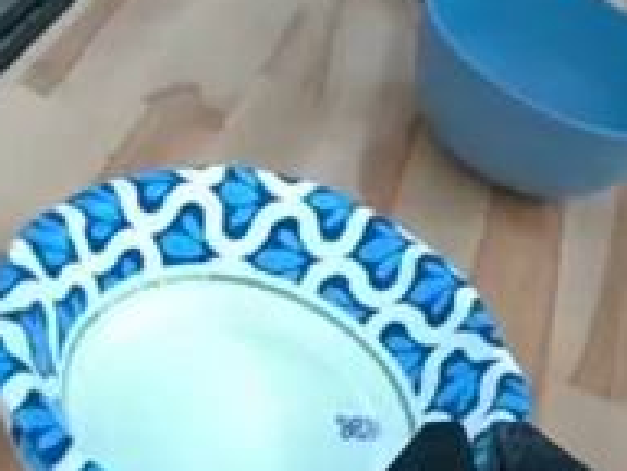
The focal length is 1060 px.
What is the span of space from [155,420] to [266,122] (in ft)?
0.672

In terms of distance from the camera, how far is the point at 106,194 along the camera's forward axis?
0.381 m

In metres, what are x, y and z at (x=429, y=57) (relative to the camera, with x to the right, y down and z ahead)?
(0.057, -0.085, 0.516)

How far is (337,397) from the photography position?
39.8 cm

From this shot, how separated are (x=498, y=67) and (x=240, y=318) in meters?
0.257

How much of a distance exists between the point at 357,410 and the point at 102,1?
0.913 ft

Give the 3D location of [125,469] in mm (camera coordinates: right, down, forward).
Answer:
(-60, 76, 345)

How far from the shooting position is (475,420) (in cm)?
36.4

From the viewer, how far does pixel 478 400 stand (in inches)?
14.54

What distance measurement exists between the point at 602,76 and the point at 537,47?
0.040 meters

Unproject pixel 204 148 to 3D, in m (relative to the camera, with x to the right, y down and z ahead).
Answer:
(-0.049, -0.039, 0.498)

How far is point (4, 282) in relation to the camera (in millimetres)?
335

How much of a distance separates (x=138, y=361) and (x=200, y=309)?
0.036 meters

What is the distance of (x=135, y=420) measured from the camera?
0.362 metres

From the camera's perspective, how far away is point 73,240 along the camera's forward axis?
36.6cm

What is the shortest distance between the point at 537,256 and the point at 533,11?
15.2 centimetres

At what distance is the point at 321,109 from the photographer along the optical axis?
1.816ft

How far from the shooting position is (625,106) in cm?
56.7
